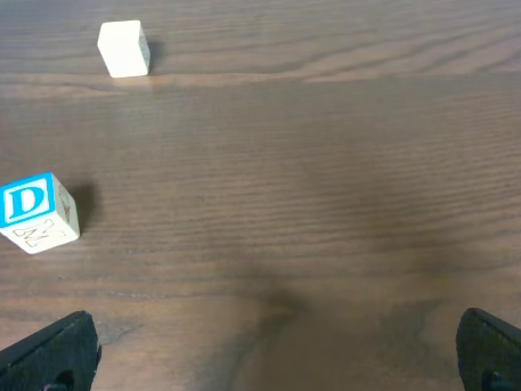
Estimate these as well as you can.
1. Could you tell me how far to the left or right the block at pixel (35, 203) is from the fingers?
left by 126 mm
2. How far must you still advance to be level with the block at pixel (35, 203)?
about 105 mm
